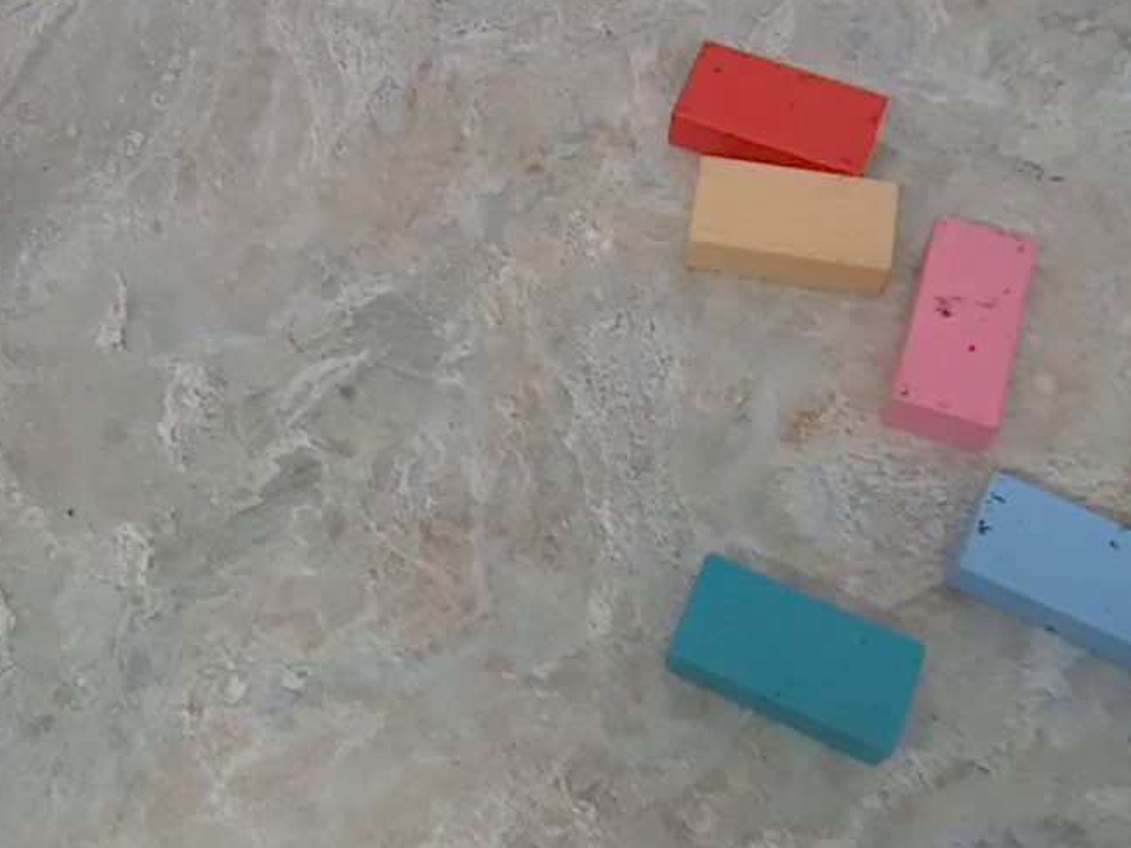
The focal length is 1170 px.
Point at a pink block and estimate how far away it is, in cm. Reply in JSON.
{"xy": [947, 400], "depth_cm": 32.5}
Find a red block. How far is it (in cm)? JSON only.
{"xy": [763, 110], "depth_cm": 36.5}
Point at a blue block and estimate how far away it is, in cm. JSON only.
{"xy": [798, 661], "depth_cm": 30.1}
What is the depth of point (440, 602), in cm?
32.6
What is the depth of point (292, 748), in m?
0.314
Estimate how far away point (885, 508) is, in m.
0.329
